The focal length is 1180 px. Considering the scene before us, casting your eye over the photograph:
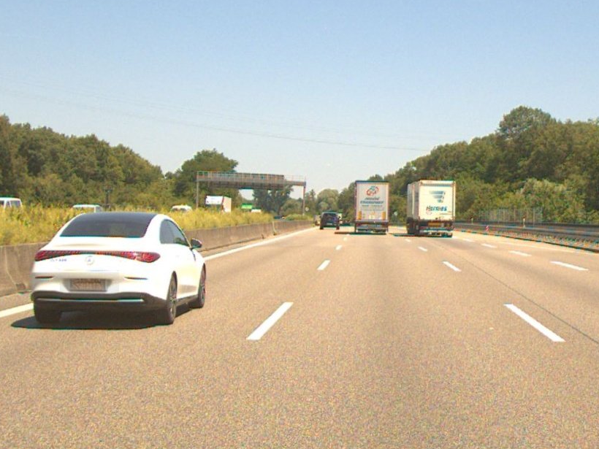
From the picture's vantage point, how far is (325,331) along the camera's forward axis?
15.6m

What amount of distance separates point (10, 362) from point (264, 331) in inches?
158

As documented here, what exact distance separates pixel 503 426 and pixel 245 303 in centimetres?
1193

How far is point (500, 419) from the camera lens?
8.78 m

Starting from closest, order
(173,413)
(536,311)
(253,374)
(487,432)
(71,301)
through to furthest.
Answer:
(487,432), (173,413), (253,374), (71,301), (536,311)

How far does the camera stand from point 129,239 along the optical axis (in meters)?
14.3

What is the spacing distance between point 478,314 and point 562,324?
5.82 ft

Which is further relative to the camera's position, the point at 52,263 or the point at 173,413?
the point at 52,263

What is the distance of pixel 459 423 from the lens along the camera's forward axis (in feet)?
28.6

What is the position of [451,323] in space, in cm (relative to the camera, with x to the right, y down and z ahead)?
(213, 133, 1640)

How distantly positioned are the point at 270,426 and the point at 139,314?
18.2 feet

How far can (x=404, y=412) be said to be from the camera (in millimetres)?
9103

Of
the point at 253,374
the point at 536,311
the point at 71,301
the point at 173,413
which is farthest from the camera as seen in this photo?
the point at 536,311

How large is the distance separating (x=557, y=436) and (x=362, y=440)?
1.37 metres

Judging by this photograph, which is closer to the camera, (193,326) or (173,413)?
(173,413)

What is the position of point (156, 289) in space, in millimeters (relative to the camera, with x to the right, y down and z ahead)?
(-1773, 778, 15026)

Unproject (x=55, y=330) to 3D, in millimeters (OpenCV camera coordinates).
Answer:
(-3096, 1289, 15478)

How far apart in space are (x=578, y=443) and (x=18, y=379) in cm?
543

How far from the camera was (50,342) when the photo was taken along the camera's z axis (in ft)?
46.9

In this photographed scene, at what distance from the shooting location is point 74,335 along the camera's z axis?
49.1 feet

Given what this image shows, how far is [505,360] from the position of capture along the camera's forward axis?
12.3m

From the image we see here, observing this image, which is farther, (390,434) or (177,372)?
(177,372)

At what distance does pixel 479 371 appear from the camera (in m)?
11.5
